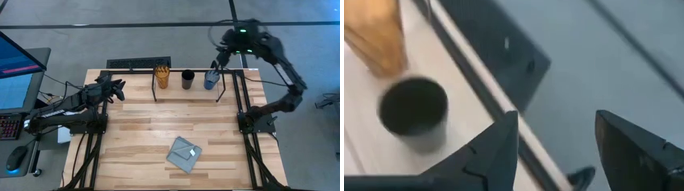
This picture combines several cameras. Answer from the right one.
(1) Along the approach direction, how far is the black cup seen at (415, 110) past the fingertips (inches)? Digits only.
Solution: 9.5
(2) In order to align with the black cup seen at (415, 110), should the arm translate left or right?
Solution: left
